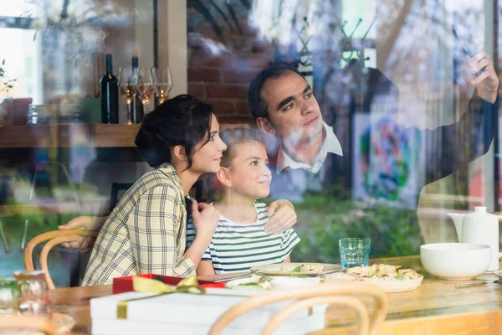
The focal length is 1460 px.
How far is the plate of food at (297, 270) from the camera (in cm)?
449.1
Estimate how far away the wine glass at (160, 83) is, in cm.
577.5
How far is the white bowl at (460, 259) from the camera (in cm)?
445.6
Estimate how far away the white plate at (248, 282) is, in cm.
409.3
